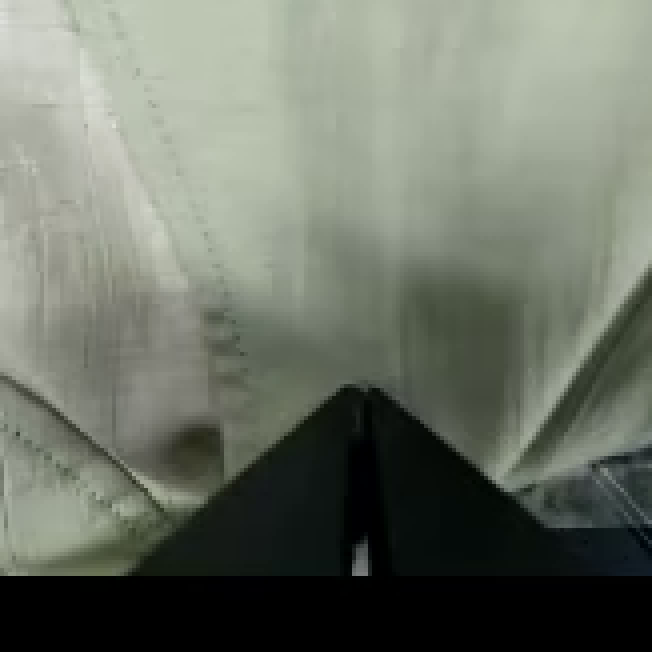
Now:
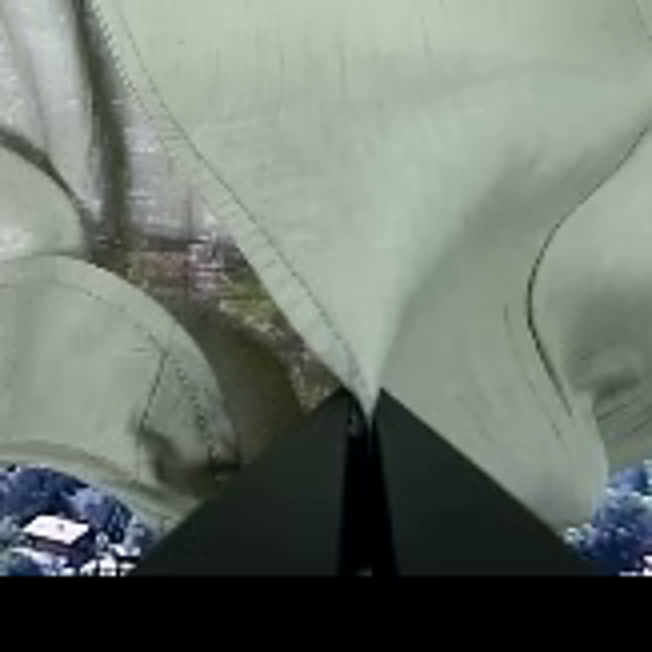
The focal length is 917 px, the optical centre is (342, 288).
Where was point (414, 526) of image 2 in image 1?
on the gripper
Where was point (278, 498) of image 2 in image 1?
on the gripper
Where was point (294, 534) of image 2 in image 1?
on the gripper
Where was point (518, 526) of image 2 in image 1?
on the gripper
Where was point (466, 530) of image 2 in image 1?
on the gripper
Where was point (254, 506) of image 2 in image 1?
on the gripper
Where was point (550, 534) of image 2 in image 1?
on the gripper
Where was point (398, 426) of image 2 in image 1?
on the gripper
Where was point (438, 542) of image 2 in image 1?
on the gripper
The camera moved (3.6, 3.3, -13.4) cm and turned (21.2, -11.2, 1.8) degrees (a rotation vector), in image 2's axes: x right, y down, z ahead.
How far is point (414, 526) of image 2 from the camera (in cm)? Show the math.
Same point in image 1: it moves with the camera, so can't triangulate
Depth ≈ 13.8 cm
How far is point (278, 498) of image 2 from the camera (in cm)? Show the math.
Same point in image 1: it moves with the camera, so can't triangulate
Depth ≈ 14.3 cm
